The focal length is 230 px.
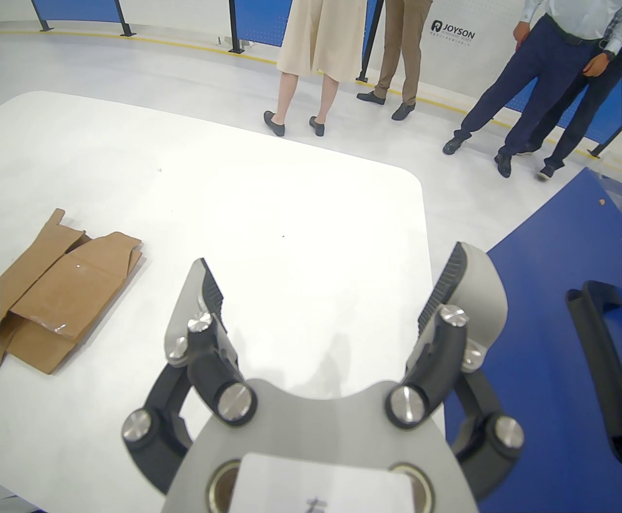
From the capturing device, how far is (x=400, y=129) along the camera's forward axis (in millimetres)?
1944

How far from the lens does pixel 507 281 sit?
26.9cm

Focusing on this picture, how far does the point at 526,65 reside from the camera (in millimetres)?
1255

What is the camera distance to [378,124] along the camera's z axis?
1.94 metres

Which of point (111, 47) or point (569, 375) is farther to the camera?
point (111, 47)

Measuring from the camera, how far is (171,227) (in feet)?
1.08

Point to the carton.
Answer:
(62, 291)

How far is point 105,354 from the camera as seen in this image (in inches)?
8.82

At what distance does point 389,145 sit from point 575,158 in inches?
80.63

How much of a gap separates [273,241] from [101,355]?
233 millimetres

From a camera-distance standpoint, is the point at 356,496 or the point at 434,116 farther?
the point at 434,116

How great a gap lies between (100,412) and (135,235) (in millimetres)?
210

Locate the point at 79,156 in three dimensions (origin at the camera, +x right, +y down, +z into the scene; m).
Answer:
(-0.426, -0.158, 0.384)

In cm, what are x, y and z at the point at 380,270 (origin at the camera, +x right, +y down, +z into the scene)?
(9.3, 3.7, 34.2)

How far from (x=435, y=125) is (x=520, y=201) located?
1.00 metres

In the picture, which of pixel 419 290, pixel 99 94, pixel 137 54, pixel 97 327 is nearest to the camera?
pixel 97 327

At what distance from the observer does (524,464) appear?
173 millimetres

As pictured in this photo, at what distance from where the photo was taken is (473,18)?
1.93 meters
